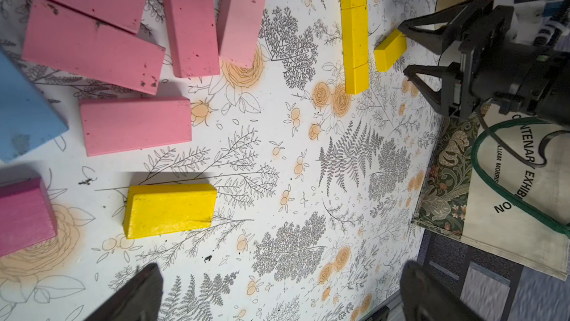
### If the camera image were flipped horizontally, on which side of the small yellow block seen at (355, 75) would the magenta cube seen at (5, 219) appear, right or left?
right

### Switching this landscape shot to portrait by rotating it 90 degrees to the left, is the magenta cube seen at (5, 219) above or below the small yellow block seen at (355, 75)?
below

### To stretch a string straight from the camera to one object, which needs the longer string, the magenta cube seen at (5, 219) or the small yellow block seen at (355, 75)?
the small yellow block

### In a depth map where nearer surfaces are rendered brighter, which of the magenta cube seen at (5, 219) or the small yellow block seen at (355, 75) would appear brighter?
the magenta cube

